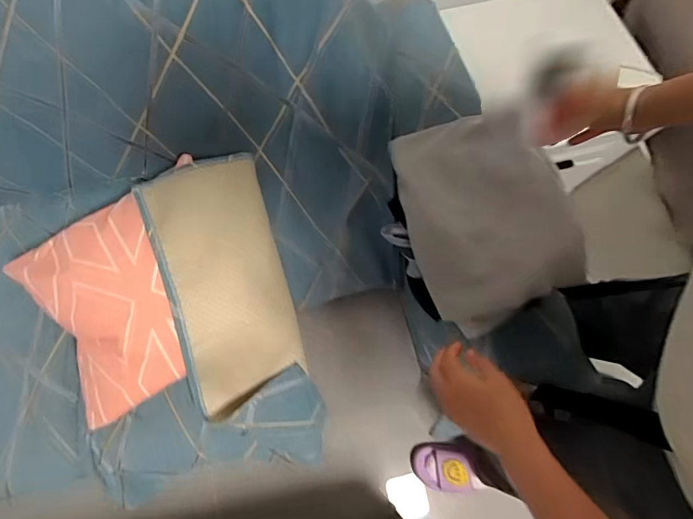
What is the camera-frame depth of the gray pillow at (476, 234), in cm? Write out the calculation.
Opposite edges: (425, 129), (503, 323)
Real size across the line of sight ≈ 33.5 cm
Size in the image = √((503 - 425)² + (323 - 129)²) = 209 px
Focal length ≈ 440 px
Distance = focal length × real size / size in the image = 440 × 33.5 / 209 = 70.5 cm
